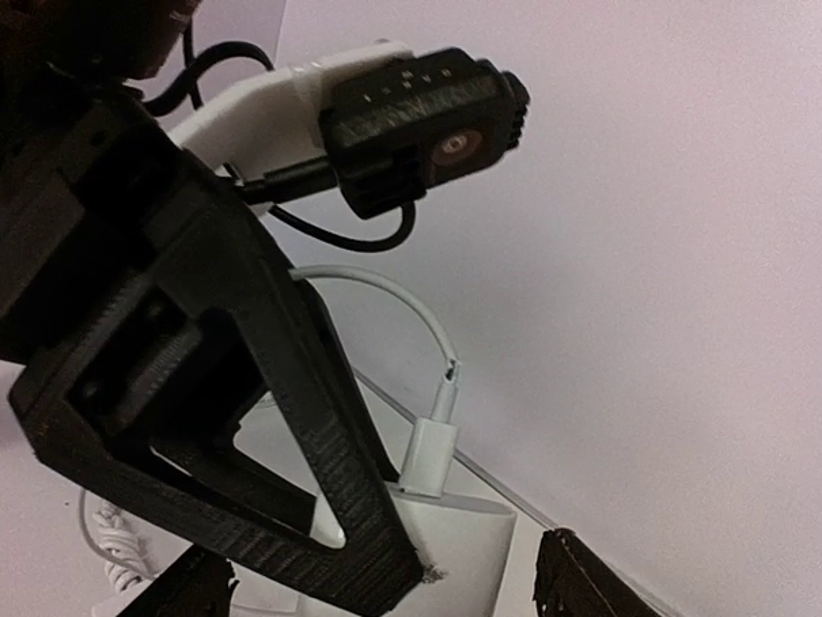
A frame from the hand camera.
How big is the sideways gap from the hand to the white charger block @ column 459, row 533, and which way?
Right by 0.6 inches.
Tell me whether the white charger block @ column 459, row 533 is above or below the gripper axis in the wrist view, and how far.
Up by 0.6 inches.
